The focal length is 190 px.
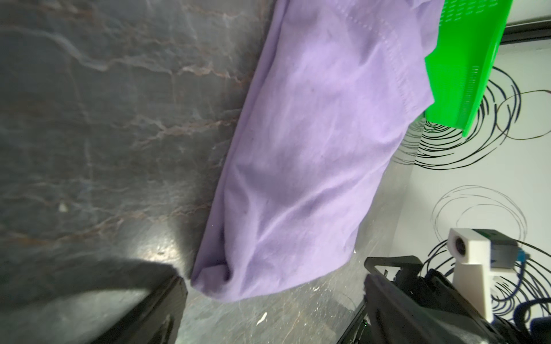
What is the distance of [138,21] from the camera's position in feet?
0.21

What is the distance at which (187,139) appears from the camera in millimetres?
84

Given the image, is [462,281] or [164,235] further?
[462,281]

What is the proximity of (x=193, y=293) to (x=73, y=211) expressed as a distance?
0.07 metres

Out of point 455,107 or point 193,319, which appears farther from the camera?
point 455,107

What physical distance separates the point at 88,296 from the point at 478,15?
49.7 cm

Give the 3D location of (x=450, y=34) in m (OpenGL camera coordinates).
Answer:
(0.283, 0.211, -0.309)

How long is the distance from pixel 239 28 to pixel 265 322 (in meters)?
0.20

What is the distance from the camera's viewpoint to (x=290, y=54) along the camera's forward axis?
0.09 metres

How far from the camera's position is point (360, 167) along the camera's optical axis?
0.13 m

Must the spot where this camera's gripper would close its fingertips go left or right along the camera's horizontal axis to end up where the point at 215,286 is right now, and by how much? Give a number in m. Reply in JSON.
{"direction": "left", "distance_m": 0.029}

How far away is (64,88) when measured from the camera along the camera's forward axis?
5.6 cm

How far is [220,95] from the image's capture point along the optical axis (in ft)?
0.30

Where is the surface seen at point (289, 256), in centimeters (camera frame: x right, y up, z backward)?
(1.0, -4.8, -12.1)

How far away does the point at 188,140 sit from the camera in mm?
85

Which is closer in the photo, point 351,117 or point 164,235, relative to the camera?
point 164,235

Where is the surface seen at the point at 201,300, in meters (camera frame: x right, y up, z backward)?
(-0.041, -0.067, -0.109)

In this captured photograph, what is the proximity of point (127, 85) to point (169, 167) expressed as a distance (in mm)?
31

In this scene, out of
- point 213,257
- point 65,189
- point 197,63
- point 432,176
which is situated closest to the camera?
point 65,189

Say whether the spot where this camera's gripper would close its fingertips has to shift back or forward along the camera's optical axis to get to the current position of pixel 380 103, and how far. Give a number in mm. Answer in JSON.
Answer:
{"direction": "forward", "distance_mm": 32}

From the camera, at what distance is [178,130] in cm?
8.1

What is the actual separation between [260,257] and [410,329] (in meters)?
0.07

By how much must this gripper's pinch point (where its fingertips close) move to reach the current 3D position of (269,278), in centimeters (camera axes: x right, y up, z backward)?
(-0.2, -0.7, -1.8)

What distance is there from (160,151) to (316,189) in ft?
0.26

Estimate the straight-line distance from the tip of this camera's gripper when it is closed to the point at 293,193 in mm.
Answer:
43

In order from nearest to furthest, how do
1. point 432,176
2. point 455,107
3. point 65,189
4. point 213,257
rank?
point 65,189, point 213,257, point 455,107, point 432,176

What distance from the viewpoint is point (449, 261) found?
59.1cm
